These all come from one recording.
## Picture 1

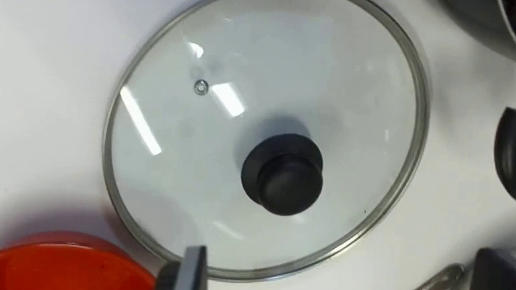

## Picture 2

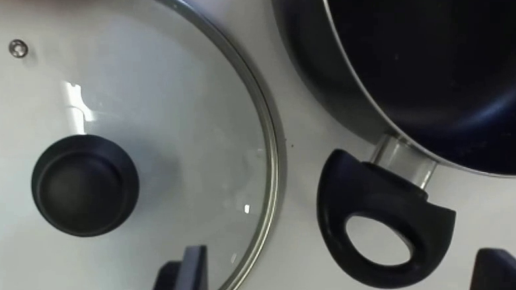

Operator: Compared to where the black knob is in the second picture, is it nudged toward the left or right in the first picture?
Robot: Right.
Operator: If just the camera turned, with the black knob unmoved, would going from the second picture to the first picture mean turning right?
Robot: No.
